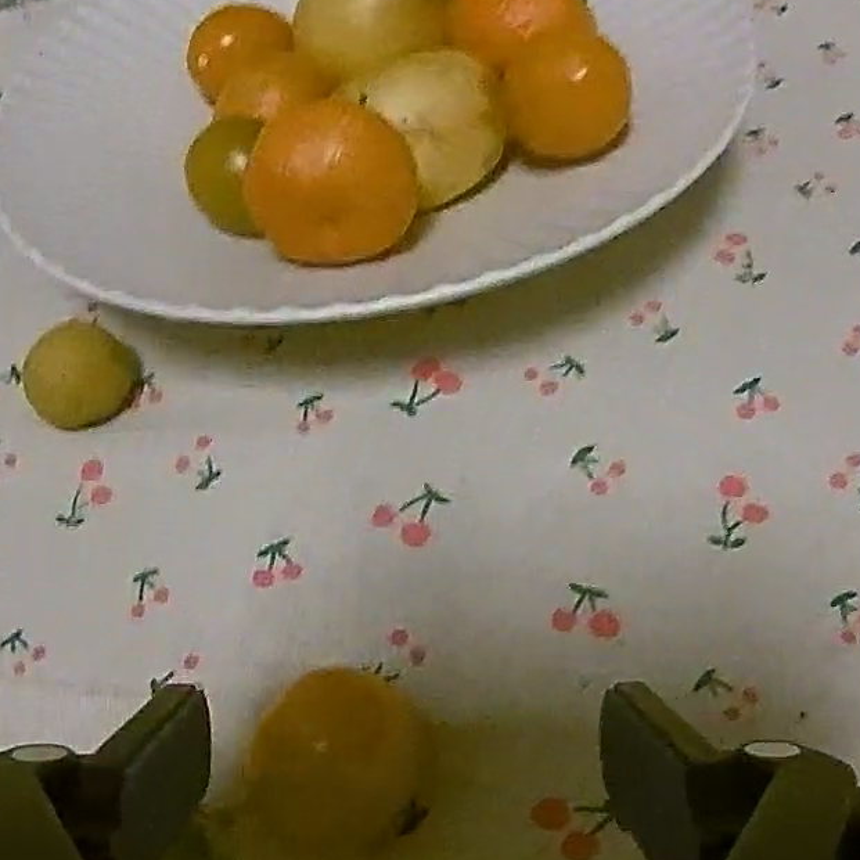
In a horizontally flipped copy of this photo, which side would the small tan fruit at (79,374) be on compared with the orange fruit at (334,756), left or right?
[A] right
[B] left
[A] right

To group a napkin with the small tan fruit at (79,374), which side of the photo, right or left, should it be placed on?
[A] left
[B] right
[A] left

